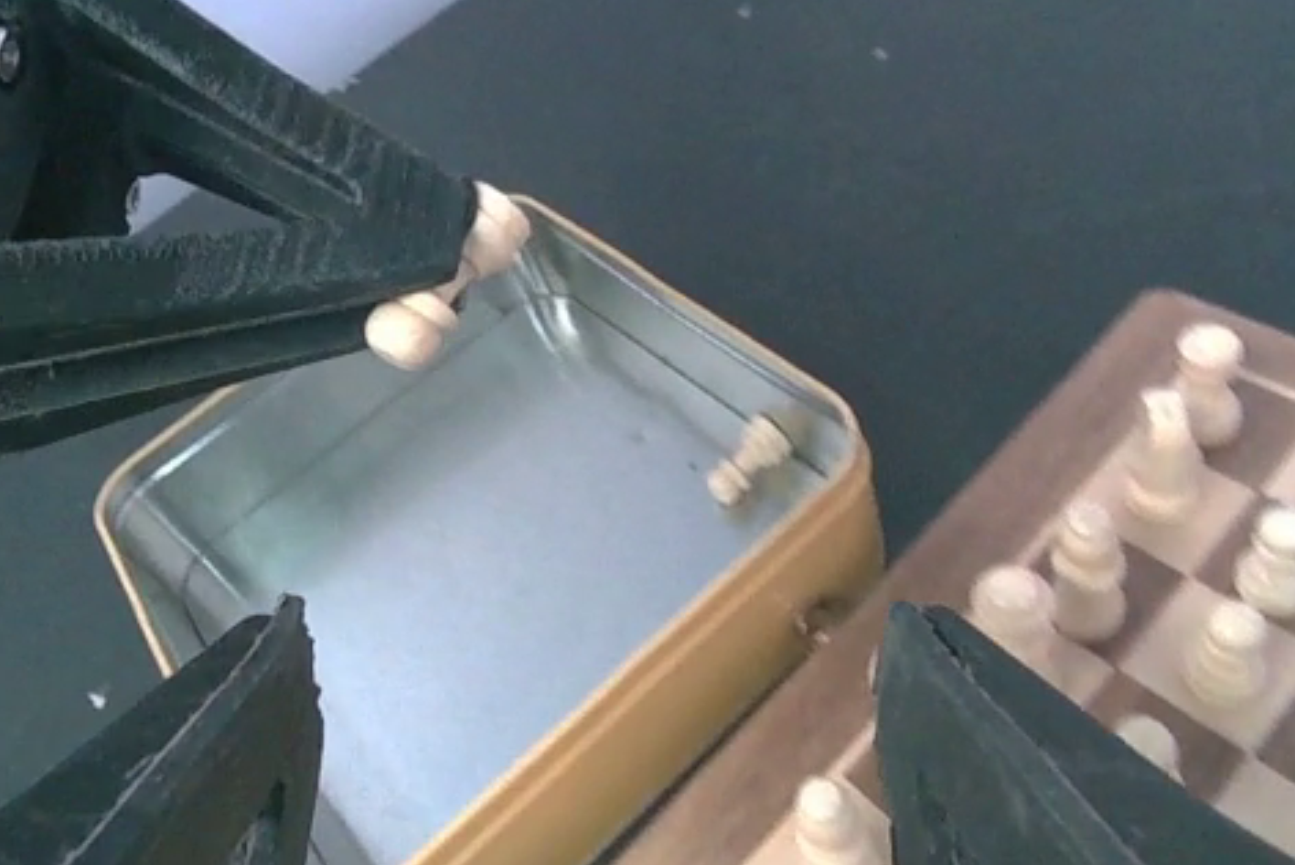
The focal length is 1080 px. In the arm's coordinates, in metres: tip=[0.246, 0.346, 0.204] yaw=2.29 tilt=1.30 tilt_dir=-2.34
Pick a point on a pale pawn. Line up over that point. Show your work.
Pale pawn: at (1279, 567)
Spot straight below the gripper: below the image
Gap right in the image ≈ 0.113 m
Gap up in the image ≈ 0.088 m
Image right, in the arm's axes = (cos(yaw), sin(yaw)) = (cos(2.29), sin(2.29)) = (-0.659, 0.752)
Image up, in the arm's axes = (-sin(yaw), cos(yaw)) = (-0.752, -0.659)
Move = gap right × image right + gap up × image up = 0.113 × (-0.659, 0.752) + 0.088 × (-0.752, -0.659) = (-0.141, 0.027) m
Target = tip + move = (0.246, 0.346) + (-0.141, 0.027) = (0.105, 0.373) m
Length of the move = √((-0.141)² + 0.027²) = 0.144 m
Lined up to begin with (within 0.02 m)? 0.144 ≥ 0.02, so no
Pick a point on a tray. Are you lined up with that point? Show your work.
Tray: at (541, 616)
Spot straight below the gripper: below the image
Gap right in the image ≈ -0.072 m
Gap up in the image ≈ 0.130 m
Image right, in the arm's axes = (cos(yaw), sin(yaw)) = (cos(2.29), sin(2.29)) = (-0.659, 0.752)
Image up, in the arm's axes = (-sin(yaw), cos(yaw)) = (-0.752, -0.659)
Move = gap right × image right + gap up × image up = -0.072 × (-0.659, 0.752) + 0.130 × (-0.752, -0.659) = (-0.050, -0.140) m
Target = tip + move = (0.246, 0.346) + (-0.050, -0.140) = (0.196, 0.206) m
Length of the move = √((-0.050)² + (-0.140)²) = 0.149 m
Lined up (within 0.02 m)? 0.149 ≥ 0.02, so no
